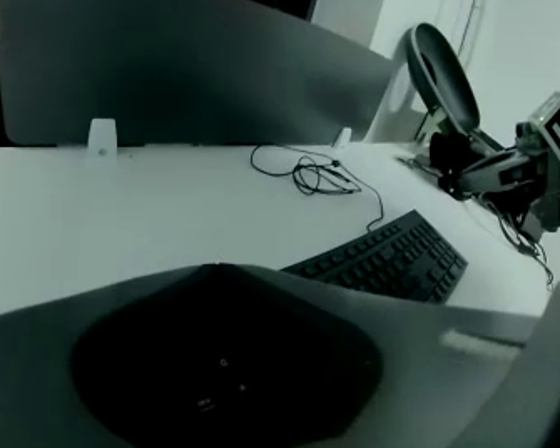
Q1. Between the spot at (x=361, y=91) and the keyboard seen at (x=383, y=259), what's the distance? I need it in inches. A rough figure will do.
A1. 17 inches

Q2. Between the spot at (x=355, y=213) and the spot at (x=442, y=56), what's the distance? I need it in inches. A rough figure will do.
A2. 34 inches

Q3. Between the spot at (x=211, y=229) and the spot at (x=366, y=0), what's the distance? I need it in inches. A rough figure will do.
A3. 29 inches

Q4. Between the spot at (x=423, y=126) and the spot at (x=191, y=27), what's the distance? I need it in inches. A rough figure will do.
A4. 40 inches

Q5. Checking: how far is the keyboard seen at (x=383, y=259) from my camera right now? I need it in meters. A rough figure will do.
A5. 0.31 meters

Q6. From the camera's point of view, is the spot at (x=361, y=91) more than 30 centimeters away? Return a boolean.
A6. true

